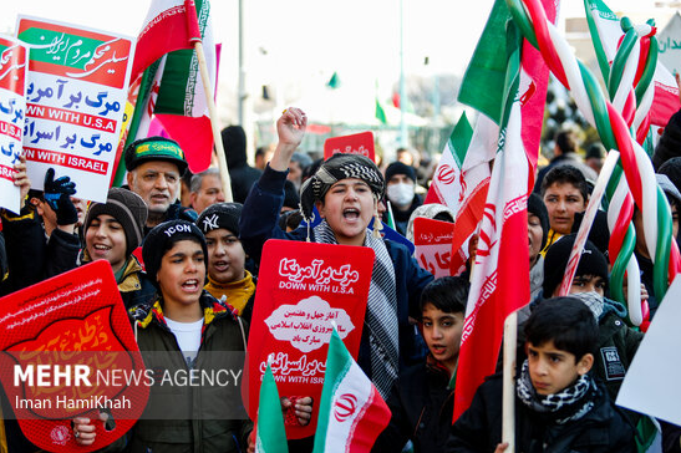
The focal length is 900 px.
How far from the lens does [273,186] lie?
160 inches

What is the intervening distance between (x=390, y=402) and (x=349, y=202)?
3.07 ft

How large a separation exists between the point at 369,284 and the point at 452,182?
2414mm

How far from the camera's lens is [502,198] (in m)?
3.62

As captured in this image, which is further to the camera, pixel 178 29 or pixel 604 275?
pixel 178 29

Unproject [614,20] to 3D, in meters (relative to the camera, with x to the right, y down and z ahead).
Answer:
(1.55, -1.17, 5.07)

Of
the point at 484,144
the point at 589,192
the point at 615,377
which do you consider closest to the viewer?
the point at 615,377

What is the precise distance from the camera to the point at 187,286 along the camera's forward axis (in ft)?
13.2

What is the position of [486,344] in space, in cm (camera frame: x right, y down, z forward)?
(59, 47, 359)

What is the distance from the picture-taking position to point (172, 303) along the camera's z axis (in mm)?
4056

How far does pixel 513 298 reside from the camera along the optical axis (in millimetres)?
3424

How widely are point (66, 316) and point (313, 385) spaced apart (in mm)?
1083

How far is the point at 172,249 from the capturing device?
4.07m

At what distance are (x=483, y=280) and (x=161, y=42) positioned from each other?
3083mm

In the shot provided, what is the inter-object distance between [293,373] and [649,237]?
1.59m

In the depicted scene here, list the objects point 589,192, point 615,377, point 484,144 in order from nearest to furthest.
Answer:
1. point 615,377
2. point 484,144
3. point 589,192

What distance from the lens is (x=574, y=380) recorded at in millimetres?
3085

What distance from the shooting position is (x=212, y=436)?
381 centimetres

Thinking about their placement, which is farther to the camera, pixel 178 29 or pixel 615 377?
pixel 178 29

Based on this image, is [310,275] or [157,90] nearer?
[310,275]

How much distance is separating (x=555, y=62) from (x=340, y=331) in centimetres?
145

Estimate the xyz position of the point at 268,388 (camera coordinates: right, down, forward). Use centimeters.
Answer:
(-30, 67, 368)

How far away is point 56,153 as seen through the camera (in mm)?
4718
